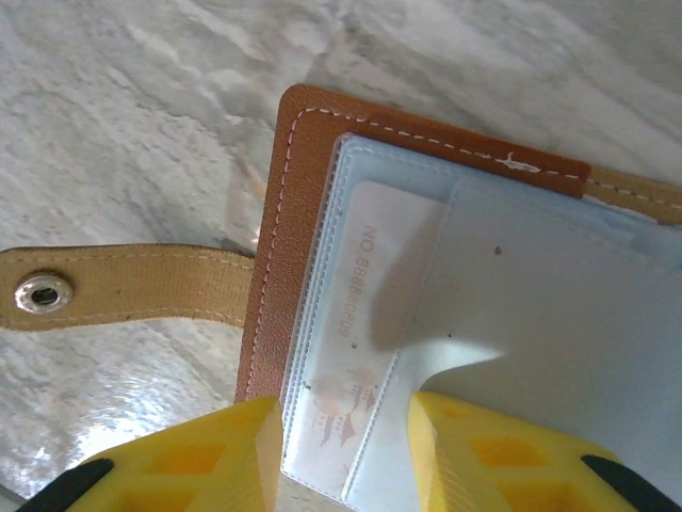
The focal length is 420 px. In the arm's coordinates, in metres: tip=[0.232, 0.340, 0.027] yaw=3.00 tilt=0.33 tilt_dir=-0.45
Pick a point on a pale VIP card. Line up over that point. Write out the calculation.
Pale VIP card: at (389, 229)
Spot straight below the gripper: (353, 400)
Gap right in the picture ≈ 0.008 m
Gap up in the picture ≈ 0.043 m
Picture right, in the arm's axes = (cos(yaw), sin(yaw)) = (cos(3.00), sin(3.00)) = (-0.990, 0.141)
Picture up, in the arm's axes = (-sin(yaw), cos(yaw)) = (-0.141, -0.990)
Move = gap right · picture right + gap up · picture up = 0.008 · (-0.990, 0.141) + 0.043 · (-0.141, -0.990) = (-0.014, -0.041) m
Target = tip + move = (0.232, 0.340) + (-0.014, -0.041) = (0.218, 0.299) m
Distance to move = √((-0.014)² + (-0.041)²) = 0.043 m
Lined up already (within 0.02 m)? 0.043 ≥ 0.02, so no
